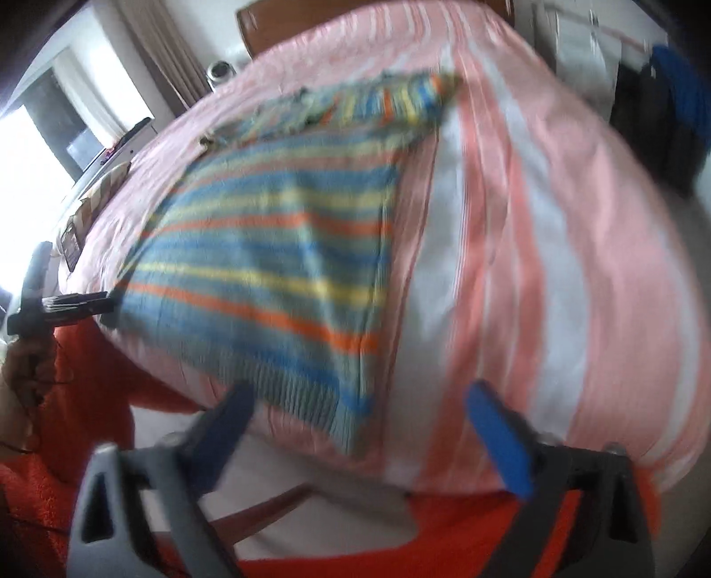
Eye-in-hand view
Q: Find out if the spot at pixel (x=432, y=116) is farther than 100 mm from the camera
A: yes
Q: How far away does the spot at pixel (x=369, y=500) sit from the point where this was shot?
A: 665 mm
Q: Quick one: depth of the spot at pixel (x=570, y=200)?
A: 153 mm
